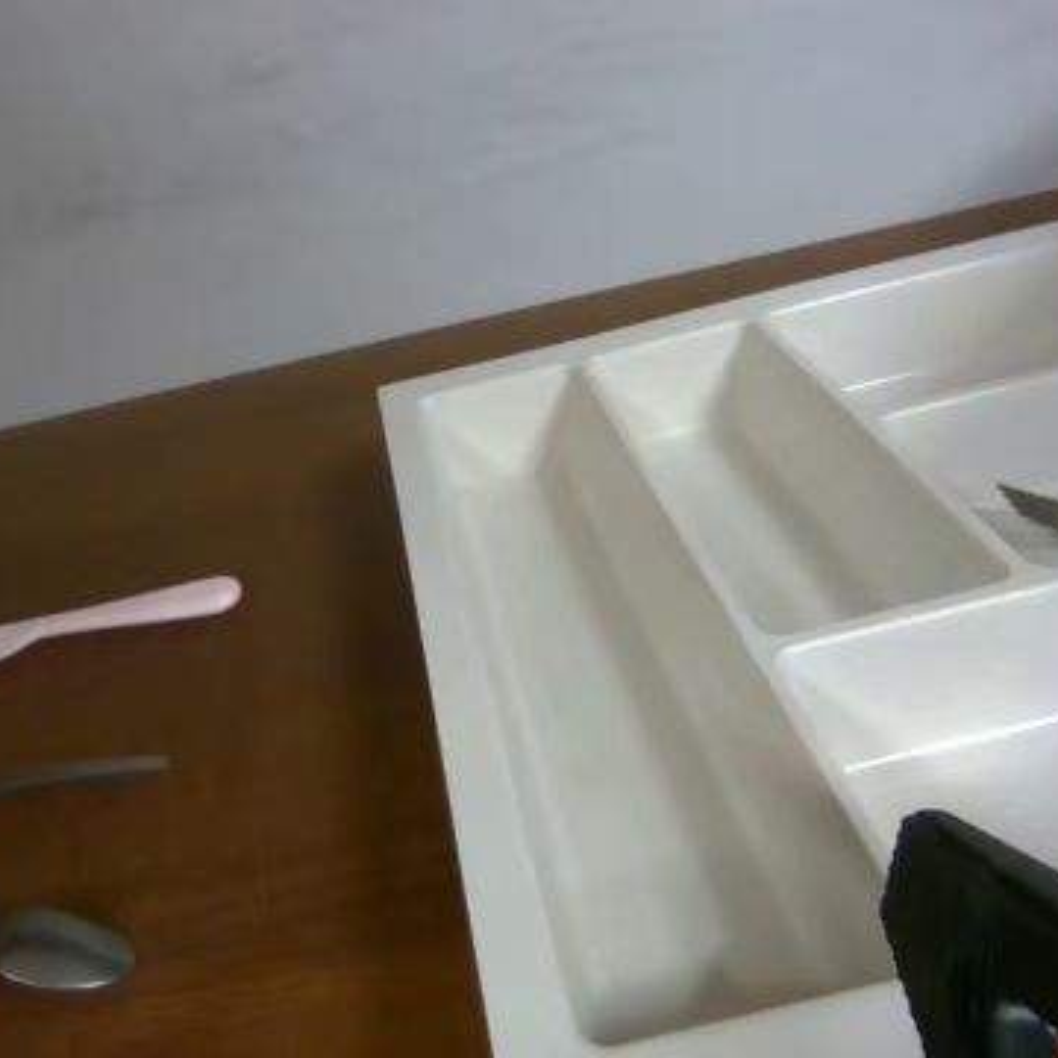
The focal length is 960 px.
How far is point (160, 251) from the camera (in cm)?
56.8
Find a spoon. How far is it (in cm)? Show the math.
Location: (60, 953)
Endpoints: (64, 912), (64, 988)
Span in the image = 988 − 912 = 76 px
True span ≈ 2.2 cm
Depth = focal length × true span / span in the image = 960 × 2.2 / 76 = 27.8 cm
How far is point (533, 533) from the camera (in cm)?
41.5
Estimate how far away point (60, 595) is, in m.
0.449
